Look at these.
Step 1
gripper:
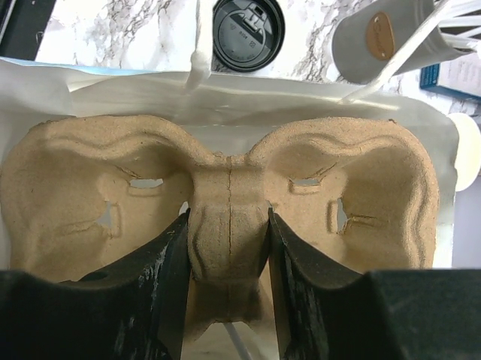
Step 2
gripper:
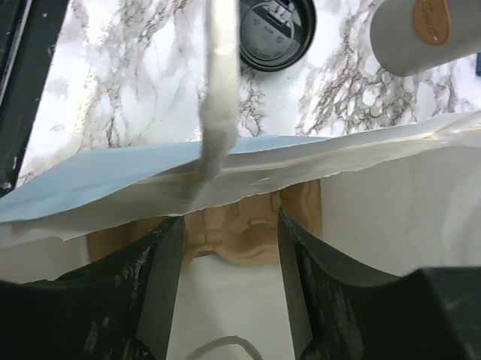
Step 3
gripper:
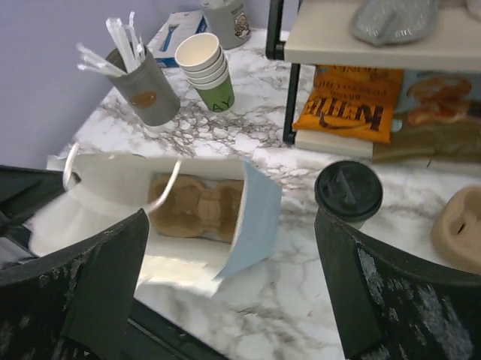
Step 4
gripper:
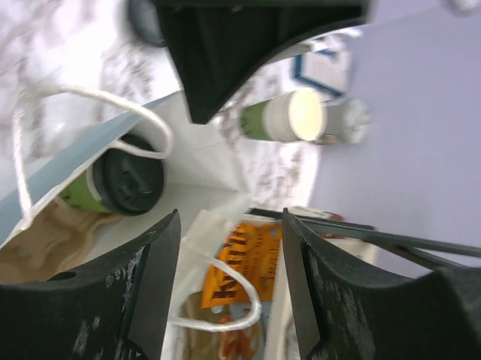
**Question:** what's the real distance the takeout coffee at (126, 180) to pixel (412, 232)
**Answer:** 55.7 cm.

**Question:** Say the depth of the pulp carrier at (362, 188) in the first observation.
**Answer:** 16.5 cm.

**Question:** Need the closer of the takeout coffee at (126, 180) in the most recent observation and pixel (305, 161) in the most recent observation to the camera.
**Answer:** The takeout coffee at (126, 180) in the most recent observation.

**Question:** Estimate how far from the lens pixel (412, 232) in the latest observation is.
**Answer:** 59.2 cm.

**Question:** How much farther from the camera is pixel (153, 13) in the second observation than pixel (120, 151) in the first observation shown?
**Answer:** 18.1 cm.

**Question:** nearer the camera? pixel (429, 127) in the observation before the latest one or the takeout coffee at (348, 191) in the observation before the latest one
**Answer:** The takeout coffee at (348, 191) in the observation before the latest one.

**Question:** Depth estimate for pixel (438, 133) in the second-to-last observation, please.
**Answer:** 46.4 cm.

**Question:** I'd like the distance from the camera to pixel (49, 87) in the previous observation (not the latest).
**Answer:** 70.6 cm.

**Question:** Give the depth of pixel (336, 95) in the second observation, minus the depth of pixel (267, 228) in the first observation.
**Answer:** 24.9 cm.

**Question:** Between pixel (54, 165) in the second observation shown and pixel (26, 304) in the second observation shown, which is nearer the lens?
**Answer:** Pixel (26, 304) in the second observation shown.

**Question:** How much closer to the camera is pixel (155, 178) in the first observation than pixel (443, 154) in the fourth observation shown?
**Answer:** 43.3 cm.

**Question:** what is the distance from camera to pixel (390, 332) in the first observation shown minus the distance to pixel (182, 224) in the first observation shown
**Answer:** -9.2 cm.

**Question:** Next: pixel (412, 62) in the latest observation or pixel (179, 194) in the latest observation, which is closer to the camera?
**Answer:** Pixel (179, 194) in the latest observation.

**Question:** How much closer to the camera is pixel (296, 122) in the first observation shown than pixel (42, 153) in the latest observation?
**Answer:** 26.3 cm.

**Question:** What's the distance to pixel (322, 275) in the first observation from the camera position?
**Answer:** 7.3 cm.

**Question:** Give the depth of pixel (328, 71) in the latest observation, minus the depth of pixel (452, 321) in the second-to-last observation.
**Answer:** 68.3 cm.

